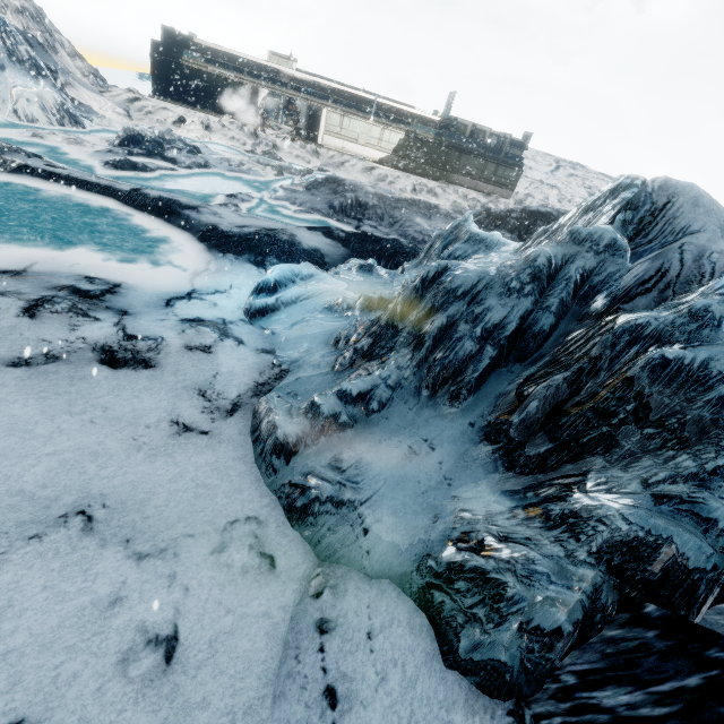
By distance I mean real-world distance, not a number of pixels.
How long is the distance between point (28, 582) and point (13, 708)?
110cm

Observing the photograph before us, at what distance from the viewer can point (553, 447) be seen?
13.2 feet

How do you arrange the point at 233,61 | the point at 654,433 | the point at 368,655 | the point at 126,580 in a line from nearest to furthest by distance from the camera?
the point at 654,433 → the point at 368,655 → the point at 126,580 → the point at 233,61

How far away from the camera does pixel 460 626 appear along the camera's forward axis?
139 inches

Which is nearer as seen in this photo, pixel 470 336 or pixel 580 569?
pixel 580 569

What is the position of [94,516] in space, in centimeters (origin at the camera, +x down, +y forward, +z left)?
(192, 450, 333)

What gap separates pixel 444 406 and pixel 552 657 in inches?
112

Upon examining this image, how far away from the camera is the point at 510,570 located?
3.40 metres

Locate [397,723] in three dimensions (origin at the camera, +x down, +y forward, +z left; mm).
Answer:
(3352, 3357, -330)

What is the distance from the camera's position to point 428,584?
12.8ft

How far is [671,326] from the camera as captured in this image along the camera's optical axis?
3.68 m

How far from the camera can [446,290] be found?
5.68m

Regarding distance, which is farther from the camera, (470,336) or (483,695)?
(470,336)

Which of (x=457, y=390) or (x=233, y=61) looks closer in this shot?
(x=457, y=390)

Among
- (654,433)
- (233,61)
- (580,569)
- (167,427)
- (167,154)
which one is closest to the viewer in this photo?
(580,569)

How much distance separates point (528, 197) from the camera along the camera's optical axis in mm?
36188

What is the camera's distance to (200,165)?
19.6m

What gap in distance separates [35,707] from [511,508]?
185 inches

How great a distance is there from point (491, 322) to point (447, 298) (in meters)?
0.82

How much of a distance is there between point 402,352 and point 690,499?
3.72 m

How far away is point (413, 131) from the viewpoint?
104 feet

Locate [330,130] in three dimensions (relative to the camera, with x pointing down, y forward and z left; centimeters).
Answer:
(-2001, 3131, 269)

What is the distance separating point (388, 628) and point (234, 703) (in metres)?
1.61
